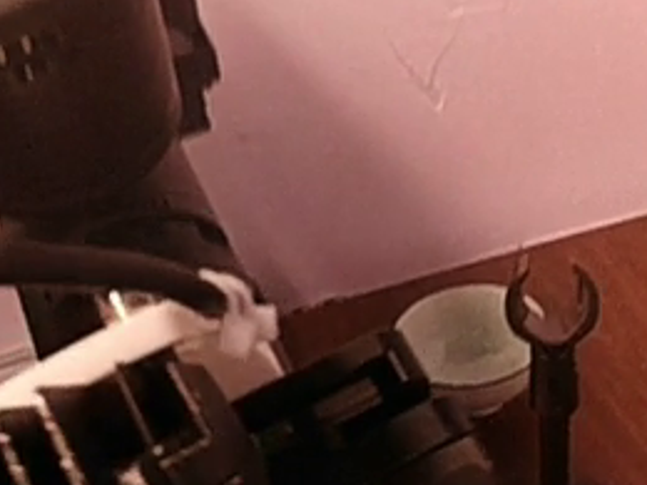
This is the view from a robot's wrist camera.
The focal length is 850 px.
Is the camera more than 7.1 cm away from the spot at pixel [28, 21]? yep
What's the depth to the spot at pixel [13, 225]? 17.7 cm
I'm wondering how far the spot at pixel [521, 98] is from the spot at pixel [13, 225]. 64.2 cm
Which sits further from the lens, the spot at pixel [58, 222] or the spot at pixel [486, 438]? the spot at pixel [486, 438]
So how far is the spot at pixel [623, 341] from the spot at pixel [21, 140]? 55.9 cm
